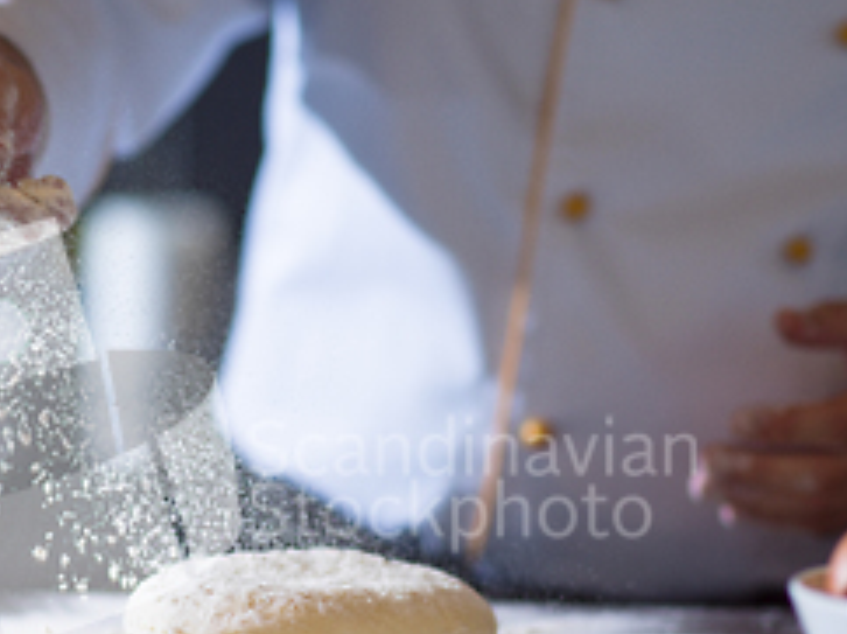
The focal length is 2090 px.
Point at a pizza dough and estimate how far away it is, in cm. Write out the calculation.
Location: (309, 621)
Edges: (127, 614), (495, 628)
Size in pixels = sqrt((495 - 127)^2 + (628 - 614)^2) = 368 px
Real size: about 15.0 cm
Distance from the camera = focal length * real size / size in pixels = 2090 * 15.0 / 368 = 85.2 cm
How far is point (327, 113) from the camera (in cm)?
124.0
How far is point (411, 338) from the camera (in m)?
1.171
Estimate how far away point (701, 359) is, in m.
1.177
